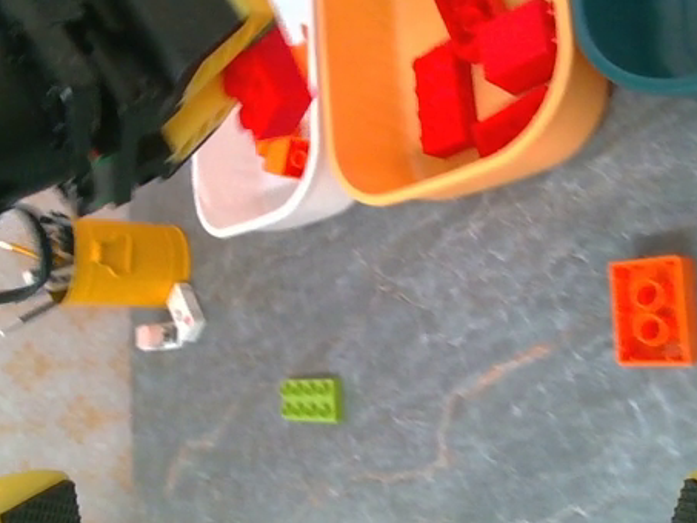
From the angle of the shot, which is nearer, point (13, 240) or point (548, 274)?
point (548, 274)

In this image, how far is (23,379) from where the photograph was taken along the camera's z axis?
0.733 metres

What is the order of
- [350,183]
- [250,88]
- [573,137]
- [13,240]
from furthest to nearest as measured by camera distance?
[13,240] > [350,183] > [573,137] > [250,88]

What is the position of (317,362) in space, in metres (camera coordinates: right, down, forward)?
(-0.024, 0.079, 0.472)

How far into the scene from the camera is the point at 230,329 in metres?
0.574

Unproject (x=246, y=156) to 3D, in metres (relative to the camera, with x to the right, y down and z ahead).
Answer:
(-0.088, -0.092, 0.530)

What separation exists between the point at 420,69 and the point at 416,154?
0.054 m

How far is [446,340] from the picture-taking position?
377 mm

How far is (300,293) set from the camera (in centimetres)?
49.3

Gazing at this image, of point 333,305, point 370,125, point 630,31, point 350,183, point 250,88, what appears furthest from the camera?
point 333,305

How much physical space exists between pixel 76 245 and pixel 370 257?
0.978 feet

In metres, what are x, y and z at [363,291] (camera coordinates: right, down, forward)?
(0.011, 0.022, 0.437)

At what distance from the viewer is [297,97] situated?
0.811 feet

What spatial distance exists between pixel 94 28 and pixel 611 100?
243mm

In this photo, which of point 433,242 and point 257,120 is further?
point 433,242

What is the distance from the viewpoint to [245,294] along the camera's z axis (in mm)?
556

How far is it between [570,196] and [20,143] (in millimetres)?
256

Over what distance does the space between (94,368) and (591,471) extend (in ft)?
2.183

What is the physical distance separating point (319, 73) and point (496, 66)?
0.119 meters

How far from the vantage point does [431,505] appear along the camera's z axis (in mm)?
379

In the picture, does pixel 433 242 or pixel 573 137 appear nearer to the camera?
pixel 573 137

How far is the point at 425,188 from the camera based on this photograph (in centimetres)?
31.0

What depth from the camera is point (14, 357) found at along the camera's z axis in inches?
28.77
